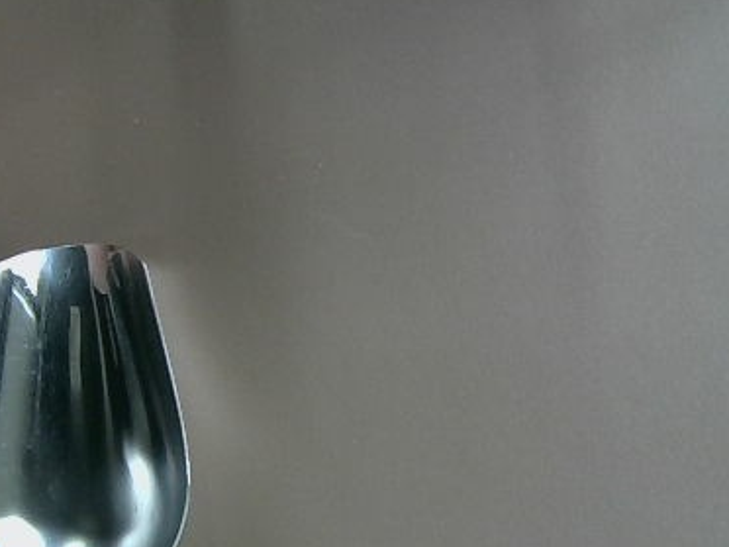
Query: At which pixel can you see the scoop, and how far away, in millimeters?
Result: (x=61, y=465), 340 mm
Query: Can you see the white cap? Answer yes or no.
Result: no
